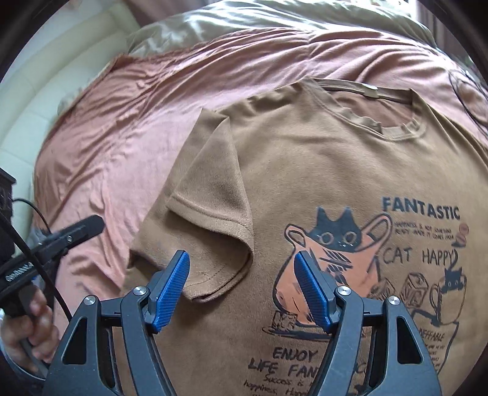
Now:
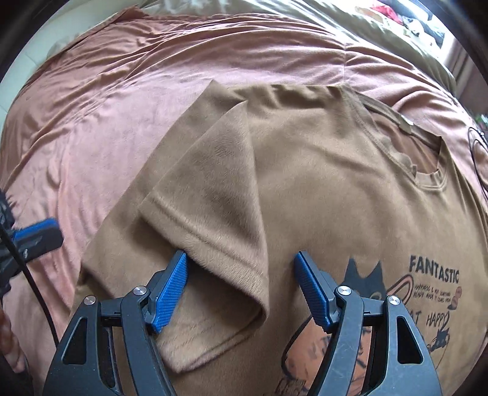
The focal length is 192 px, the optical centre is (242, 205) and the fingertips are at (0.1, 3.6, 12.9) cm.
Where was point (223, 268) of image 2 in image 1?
[223, 228]
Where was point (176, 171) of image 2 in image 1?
[187, 177]
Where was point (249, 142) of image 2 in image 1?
[232, 146]
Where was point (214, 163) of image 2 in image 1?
[210, 166]
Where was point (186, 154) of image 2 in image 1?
[192, 165]
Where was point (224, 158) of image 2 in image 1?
[216, 162]
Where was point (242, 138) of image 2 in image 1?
[227, 144]
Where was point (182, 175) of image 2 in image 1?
[191, 178]
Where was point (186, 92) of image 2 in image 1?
[188, 121]
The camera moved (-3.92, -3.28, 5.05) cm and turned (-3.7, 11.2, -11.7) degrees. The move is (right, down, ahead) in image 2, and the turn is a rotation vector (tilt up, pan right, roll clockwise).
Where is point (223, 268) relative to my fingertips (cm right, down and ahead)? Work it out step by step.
In image 1: (223, 228)
Lens distortion: small
With the camera's turn undone = (223, 228) rotated by (3.7, -11.2, 11.7) degrees = (181, 208)
Shift in y = 208 − 268 = -60 px
Pixels from centre = 208 − 205 = 3 px
Depth = (focal length × move down − pixels from centre × move ahead) / shift = (192 × (-3.28) − 3 × 5.05) / (-60) = (-629.76 − 15.15) / (-60) = -644.91 / (-60) = 10.7 cm
Right of the camera ≈ -1.1 cm
Down from the camera ≈ 3.7 cm
Offset = (right, down, depth) − fingertips = (-1.1, 3.7, 10.7) − (0.1, 3.6, 12.9) = (-1.2, 0.1, -2.2) cm
Is that point where the fingertips would close? yes
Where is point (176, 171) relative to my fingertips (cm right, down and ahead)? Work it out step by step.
In image 1: (187, 177)
Lens distortion: small
With the camera's turn undone = (187, 177) rotated by (3.7, -11.2, 11.7) degrees = (152, 146)
Shift in y = 146 − 171 = -25 px
Pixels from centre = 146 − 205 = -59 px
Depth = (focal length × move down − pixels from centre × move ahead) / shift = (192 × (-3.28) − (-59) × 5.05) / (-25) = (-629.76 − (-297.95)) / (-25) = -331.81 / (-25) = 13.3 cm
Right of the camera ≈ -4.8 cm
Down from the camera ≈ -2.5 cm
Offset = (right, down, depth) − fingertips = (-4.8, -2.5, 13.3) − (0.1, 3.6, 12.9) = (-4.9, -6.1, 0.4) cm
Is that point where the fingertips would close? no
